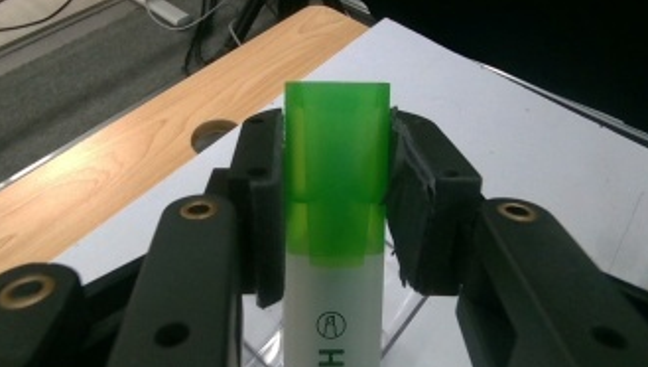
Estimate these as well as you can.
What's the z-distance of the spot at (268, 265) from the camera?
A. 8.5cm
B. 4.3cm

A

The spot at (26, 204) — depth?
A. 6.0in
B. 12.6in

B

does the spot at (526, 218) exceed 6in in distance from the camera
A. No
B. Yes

A

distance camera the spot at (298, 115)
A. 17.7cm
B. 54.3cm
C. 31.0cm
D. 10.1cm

D

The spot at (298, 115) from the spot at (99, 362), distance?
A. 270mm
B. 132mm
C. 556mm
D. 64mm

D

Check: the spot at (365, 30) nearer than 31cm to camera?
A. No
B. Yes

A

